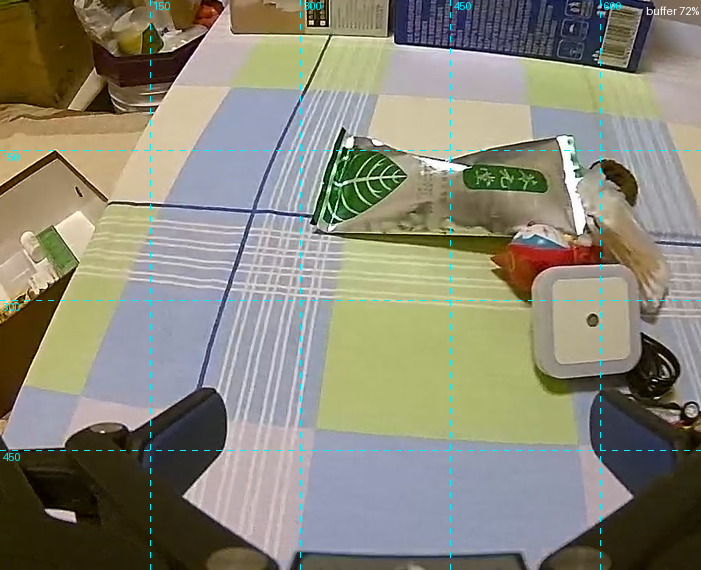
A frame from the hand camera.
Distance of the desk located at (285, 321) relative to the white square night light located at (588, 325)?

Around 18.6 cm, point to point.

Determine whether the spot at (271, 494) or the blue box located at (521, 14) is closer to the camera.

The spot at (271, 494) is in front.

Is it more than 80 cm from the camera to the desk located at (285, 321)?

No

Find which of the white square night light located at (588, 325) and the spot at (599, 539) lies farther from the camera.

I'd go with the white square night light located at (588, 325).

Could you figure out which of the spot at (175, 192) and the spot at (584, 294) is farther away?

the spot at (175, 192)

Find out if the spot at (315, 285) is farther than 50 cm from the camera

No

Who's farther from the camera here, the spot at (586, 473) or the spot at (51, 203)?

The spot at (51, 203) is further.

